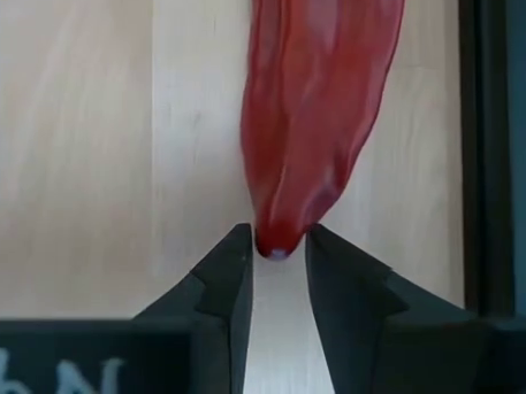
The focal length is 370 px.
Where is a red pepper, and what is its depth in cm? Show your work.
Pixel: (326, 22)
Edges: (242, 112), (373, 121)
Size in pixels = √((373 - 242)² + (121 - 112)²) = 131 px
Physical size ≈ 3.7 cm
Distance = focal length · physical size / size in pixels = 370 · 3.7 / 131 = 10.5 cm
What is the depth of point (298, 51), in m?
0.101
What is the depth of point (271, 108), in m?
0.104
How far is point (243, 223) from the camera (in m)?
0.114
